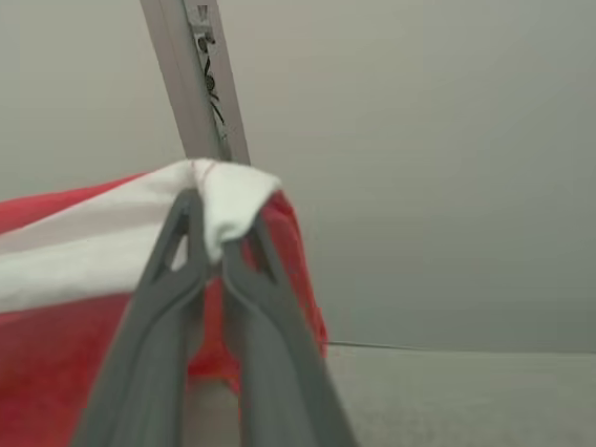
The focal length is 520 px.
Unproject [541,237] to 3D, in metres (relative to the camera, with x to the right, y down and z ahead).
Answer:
(0.225, 0.011, 0.523)

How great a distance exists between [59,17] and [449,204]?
0.400 m

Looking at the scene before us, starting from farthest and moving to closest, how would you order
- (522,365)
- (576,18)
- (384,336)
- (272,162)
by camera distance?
(384,336) → (272,162) → (576,18) → (522,365)

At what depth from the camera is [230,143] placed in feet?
1.624

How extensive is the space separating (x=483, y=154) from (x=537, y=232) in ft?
0.330

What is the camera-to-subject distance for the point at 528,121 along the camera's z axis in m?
0.452

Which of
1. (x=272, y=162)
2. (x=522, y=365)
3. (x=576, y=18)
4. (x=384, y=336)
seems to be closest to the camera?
(x=522, y=365)

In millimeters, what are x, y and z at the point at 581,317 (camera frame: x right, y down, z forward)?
(284, 93, 578)

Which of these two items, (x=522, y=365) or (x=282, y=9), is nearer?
(x=522, y=365)

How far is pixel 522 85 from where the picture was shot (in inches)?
17.09

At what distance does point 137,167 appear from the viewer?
1.689 ft

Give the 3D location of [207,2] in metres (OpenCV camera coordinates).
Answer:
(-0.076, -0.186, 0.414)

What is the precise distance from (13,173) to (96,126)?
131 millimetres

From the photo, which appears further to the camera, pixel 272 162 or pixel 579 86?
pixel 272 162

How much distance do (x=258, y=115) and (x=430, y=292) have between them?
267 millimetres

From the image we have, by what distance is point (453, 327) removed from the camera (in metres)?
0.611

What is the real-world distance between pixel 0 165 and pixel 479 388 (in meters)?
0.508

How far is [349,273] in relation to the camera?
58.1cm

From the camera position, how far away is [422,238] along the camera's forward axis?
54.0 centimetres

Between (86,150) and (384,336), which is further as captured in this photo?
(384,336)

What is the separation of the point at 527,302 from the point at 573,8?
0.299m

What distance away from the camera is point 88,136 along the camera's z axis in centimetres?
49.9

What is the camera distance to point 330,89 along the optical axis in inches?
17.76
